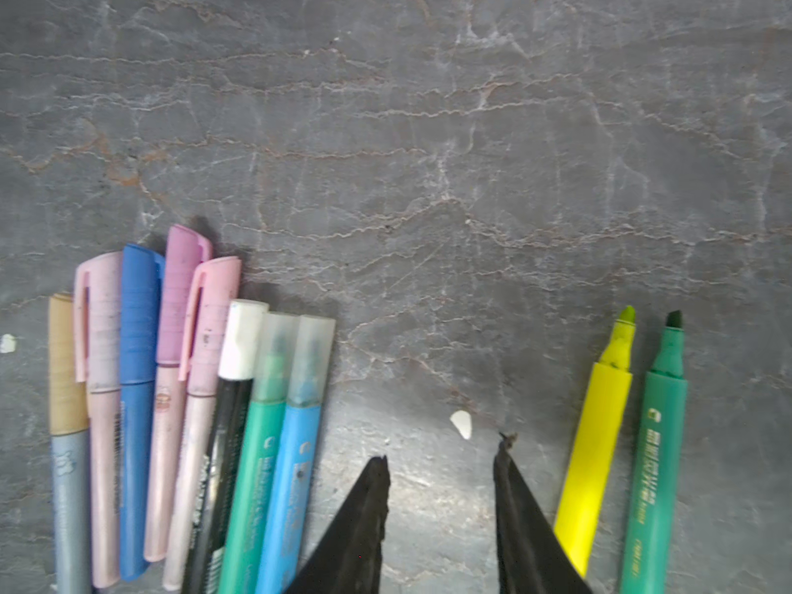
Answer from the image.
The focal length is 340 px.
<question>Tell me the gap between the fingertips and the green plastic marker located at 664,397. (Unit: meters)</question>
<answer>Estimated at 0.104 meters.</answer>
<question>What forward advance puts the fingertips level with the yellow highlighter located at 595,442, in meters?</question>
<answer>Roughly 0.034 meters ahead of the tips.</answer>
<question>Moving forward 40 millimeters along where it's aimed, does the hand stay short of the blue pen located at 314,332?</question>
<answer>yes</answer>
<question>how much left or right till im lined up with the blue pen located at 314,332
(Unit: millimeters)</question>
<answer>It's 52 millimeters to the left.</answer>
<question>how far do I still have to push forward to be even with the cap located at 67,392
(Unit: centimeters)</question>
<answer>Roughly 5.1 centimeters.</answer>
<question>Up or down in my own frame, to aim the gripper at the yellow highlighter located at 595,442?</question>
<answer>Shift down.</answer>
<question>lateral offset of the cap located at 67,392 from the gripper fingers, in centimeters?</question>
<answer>Just about 16.0 centimeters to the left.</answer>
